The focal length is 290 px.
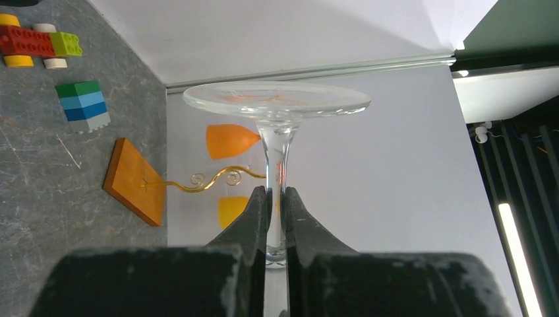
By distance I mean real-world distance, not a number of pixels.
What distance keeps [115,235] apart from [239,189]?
1.196 ft

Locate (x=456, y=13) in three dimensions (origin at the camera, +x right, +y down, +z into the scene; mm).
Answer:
(453, -383, 741)

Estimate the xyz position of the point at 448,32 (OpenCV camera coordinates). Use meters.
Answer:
(0.476, -0.366, 0.816)

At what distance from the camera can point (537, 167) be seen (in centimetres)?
185.8

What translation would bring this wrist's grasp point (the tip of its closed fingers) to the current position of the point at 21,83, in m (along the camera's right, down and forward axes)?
(-0.361, -0.123, 0.241)

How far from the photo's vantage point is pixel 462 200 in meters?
0.827

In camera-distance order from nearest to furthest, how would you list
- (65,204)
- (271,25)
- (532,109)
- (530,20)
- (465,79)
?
(65,204), (271,25), (530,20), (465,79), (532,109)

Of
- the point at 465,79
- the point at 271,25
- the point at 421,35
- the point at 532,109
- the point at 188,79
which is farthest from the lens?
the point at 532,109

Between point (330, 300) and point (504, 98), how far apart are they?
2075mm

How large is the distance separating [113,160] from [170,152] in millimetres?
297

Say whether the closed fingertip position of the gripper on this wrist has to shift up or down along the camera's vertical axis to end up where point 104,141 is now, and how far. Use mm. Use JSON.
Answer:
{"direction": "up", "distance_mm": 53}

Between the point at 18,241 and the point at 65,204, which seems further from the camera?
the point at 65,204

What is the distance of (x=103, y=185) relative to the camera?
1.759 feet

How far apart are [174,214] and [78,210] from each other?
370 mm

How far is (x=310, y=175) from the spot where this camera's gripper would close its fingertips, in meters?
0.721

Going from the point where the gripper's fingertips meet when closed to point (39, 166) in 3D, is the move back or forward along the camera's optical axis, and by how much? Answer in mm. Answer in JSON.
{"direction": "forward", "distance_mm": 255}

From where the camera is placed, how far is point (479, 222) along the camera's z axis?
810mm

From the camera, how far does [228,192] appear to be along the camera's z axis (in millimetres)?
854

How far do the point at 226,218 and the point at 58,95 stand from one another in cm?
40.9

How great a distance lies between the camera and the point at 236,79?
927 mm

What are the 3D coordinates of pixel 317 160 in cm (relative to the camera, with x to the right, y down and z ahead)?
(10.2, 0.4, 87.5)

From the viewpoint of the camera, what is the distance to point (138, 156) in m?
0.638

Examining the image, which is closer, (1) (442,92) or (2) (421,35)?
(2) (421,35)

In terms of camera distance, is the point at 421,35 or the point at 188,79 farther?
the point at 188,79

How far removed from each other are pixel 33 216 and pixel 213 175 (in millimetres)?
504

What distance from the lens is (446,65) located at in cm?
93.9

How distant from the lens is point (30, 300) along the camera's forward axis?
1.217ft
